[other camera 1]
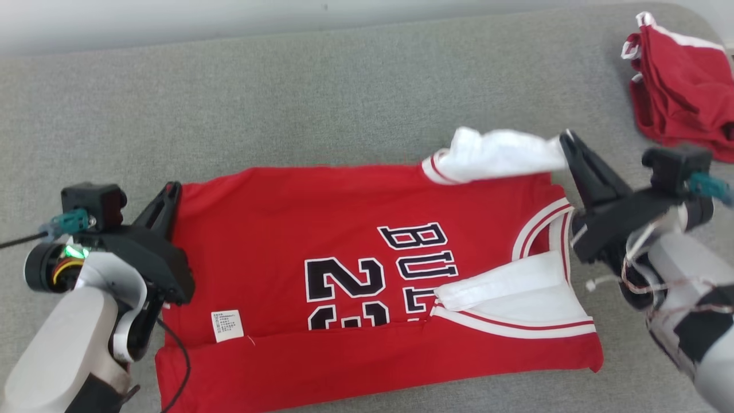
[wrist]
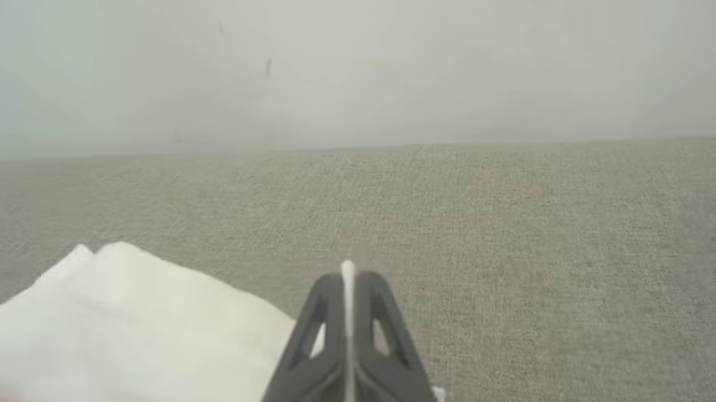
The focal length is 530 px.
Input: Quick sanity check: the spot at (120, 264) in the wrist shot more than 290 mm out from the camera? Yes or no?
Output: no
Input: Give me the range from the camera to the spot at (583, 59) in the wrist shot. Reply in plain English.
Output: The spot at (583, 59) in the wrist shot lies at roughly 438 mm from the camera.
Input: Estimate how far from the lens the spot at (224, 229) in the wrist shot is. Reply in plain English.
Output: The depth of the spot at (224, 229) in the wrist shot is 282 mm.
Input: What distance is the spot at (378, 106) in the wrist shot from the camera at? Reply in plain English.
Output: In camera coordinates, the spot at (378, 106) in the wrist shot has a depth of 494 mm.
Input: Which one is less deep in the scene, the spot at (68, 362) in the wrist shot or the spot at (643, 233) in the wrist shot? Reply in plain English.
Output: Comparing the spot at (68, 362) in the wrist shot with the spot at (643, 233) in the wrist shot, the nearer to the camera is the spot at (68, 362) in the wrist shot.
